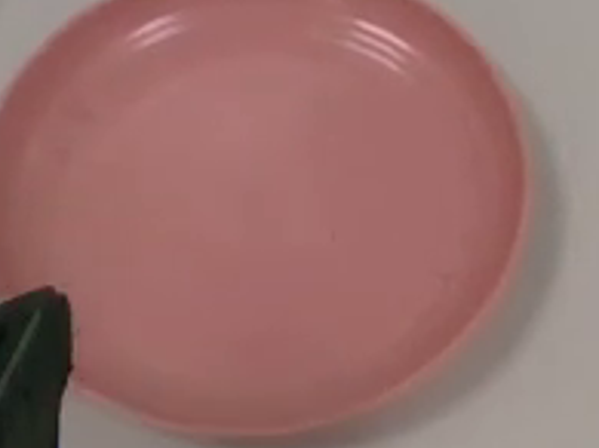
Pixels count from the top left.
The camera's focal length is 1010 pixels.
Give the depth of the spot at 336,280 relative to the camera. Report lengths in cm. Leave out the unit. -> 34
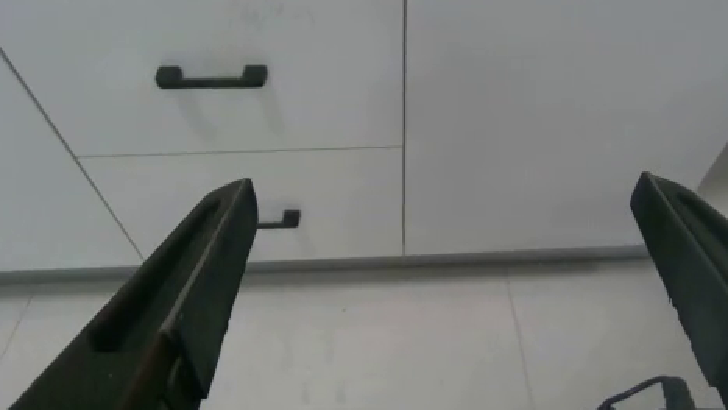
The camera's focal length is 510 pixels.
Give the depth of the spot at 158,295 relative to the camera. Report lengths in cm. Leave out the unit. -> 9
